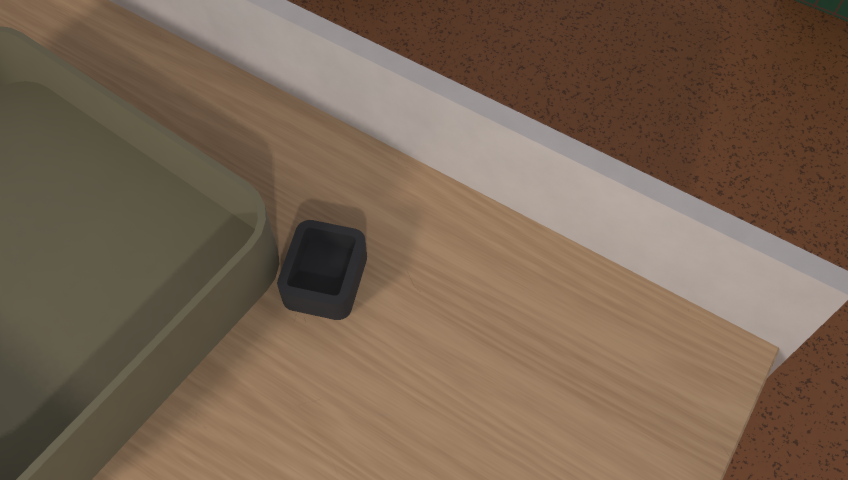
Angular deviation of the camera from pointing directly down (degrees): 30 deg
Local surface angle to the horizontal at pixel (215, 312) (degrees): 90 deg
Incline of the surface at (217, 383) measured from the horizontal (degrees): 0 deg
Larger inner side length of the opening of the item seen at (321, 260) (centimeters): 6.0 centimetres
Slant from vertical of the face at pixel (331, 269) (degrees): 90 deg
